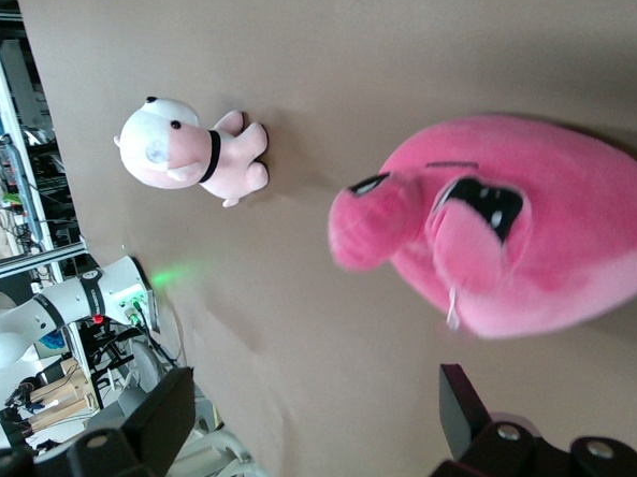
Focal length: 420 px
**Question:** In the approach direction, what's the distance between the fingertips and the pink toy located at 526,227?
1: 4.9 cm
2: 8.7 cm
**Answer:** 1

**Question:** What is the lateral distance, with direction, from the gripper tips to the pink toy located at 526,227?
1: 10.3 cm left
2: 10.3 cm right
**Answer:** 2

**Question:** Need the vertical delta between the gripper's pointing axis and the pink toy located at 526,227 in gripper coordinates.
1: 5.1 cm up
2: 5.1 cm down
**Answer:** 1

